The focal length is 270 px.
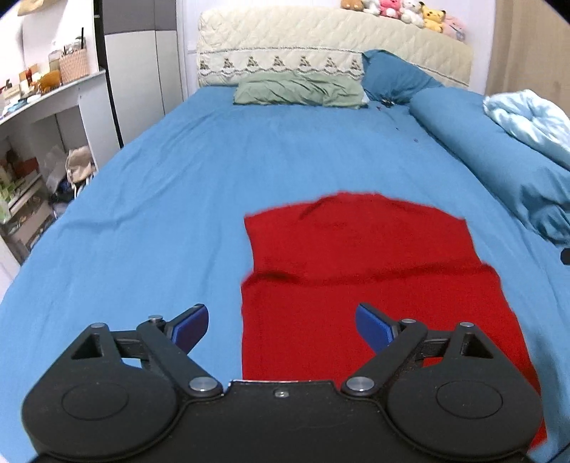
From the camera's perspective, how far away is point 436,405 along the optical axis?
0.047 m

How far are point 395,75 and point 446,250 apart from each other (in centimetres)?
126.9

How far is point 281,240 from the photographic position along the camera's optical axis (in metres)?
0.432

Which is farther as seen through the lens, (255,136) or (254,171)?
(255,136)

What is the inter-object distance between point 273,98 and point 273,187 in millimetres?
777

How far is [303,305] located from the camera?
34.7 cm

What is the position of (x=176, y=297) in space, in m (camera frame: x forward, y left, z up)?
(0.349, 0.149, -0.069)

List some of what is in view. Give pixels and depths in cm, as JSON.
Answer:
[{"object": "small red knitted garment", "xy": [356, 270], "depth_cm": 39.1}, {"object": "dark blue pillow", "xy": [395, 76], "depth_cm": 116.0}, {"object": "cream quilted headboard", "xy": [320, 38], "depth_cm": 117.7}, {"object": "plain blue cotton sheet", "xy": [185, 185], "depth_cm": 56.0}, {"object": "flat green pillow", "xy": [299, 89], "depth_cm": 107.9}]

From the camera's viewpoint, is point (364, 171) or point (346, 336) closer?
point (346, 336)

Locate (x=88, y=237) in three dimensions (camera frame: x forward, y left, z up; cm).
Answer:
(42.2, 38.6, 2.3)

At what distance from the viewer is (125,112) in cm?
92.2

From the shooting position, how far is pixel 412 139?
858 mm

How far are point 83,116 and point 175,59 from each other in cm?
99.9

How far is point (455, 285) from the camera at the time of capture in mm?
368

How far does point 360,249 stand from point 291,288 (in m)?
0.139

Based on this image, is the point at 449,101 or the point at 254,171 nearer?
the point at 254,171

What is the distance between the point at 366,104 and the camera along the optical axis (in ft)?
3.799

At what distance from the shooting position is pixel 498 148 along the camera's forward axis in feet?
1.795
